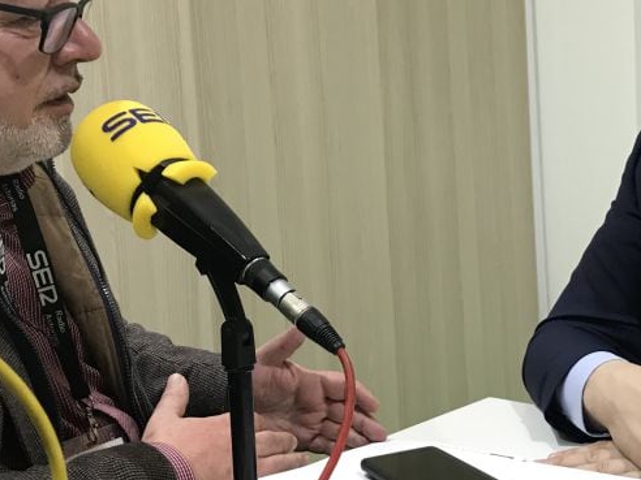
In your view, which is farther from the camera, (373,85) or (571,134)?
(571,134)

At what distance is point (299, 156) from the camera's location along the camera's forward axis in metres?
2.68

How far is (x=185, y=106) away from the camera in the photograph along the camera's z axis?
7.61 ft

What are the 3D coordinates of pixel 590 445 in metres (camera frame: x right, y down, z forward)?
(0.33, 0.25, 1.28)

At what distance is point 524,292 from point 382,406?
2.64ft

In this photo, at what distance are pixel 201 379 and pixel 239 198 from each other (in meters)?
1.08

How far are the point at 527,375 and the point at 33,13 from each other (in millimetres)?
810

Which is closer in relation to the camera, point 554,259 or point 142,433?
point 142,433

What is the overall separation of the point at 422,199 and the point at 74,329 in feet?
5.82

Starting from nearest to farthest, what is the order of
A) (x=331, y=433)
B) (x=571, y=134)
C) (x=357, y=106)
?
1. (x=331, y=433)
2. (x=357, y=106)
3. (x=571, y=134)

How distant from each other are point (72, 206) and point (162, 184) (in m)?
0.68

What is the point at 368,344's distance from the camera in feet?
9.44

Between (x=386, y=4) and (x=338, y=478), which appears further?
(x=386, y=4)

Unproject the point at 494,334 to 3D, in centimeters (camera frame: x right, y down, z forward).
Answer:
(56, 31, 336)

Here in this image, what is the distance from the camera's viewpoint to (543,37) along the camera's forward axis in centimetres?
345

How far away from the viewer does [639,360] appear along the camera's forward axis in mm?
1667

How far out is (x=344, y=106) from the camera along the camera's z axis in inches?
110

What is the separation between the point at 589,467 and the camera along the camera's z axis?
47.1 inches

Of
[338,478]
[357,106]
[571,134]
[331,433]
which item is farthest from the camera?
[571,134]

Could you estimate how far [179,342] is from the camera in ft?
7.57

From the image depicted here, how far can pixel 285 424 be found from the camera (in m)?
1.33

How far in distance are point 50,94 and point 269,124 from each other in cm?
132

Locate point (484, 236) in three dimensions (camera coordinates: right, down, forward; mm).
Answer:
(514, -12, 3298)
